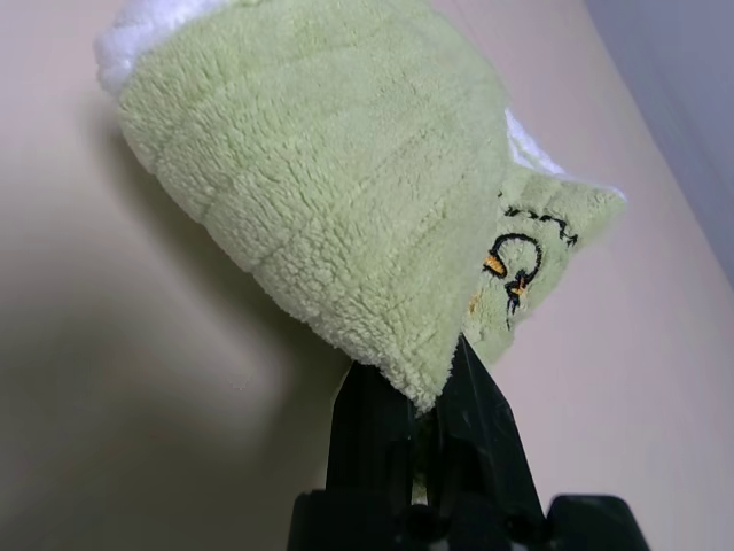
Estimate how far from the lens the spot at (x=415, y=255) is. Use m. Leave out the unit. 0.087
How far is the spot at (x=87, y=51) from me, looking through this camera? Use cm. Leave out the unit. 12.7
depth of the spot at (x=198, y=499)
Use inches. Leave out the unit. 4.3
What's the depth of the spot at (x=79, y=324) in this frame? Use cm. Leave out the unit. 10.4
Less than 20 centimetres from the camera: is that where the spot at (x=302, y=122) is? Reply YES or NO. YES
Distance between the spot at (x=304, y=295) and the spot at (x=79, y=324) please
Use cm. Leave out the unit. 5.9
